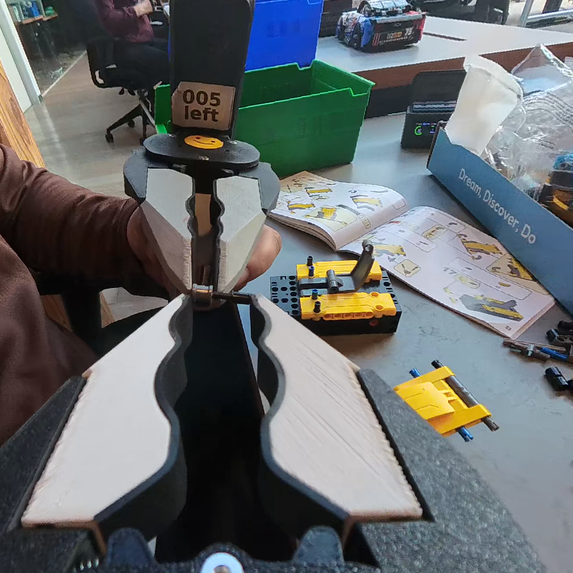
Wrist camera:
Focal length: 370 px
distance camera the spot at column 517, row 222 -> 0.412 metres
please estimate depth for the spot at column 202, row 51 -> 0.229 metres
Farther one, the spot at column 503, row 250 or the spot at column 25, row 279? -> the spot at column 503, row 250
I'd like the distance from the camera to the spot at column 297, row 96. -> 0.730 metres
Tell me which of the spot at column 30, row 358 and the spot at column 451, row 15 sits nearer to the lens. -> the spot at column 30, row 358
